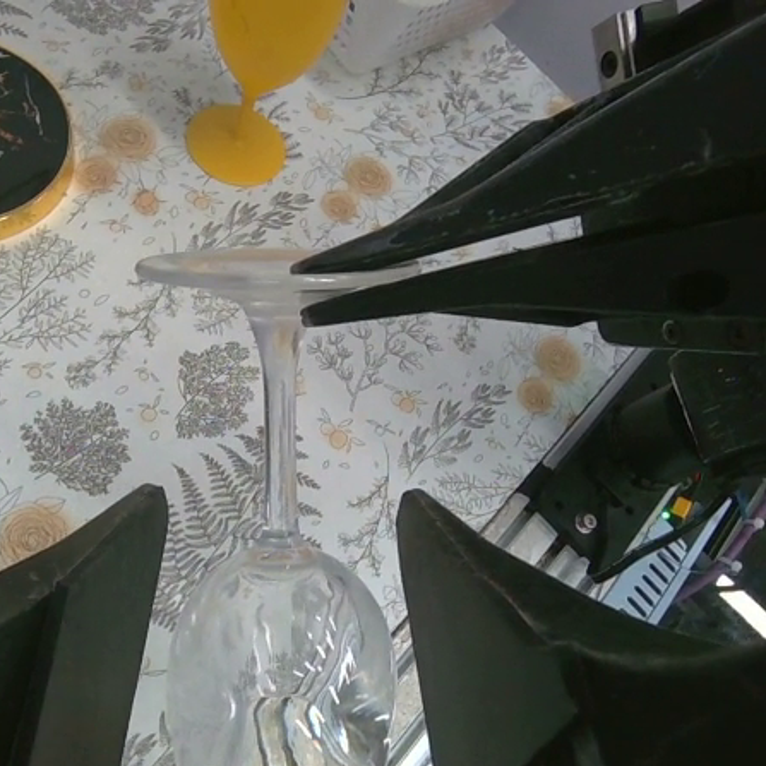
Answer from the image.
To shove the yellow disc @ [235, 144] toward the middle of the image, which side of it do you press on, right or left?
left
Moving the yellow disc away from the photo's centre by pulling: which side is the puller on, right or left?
left
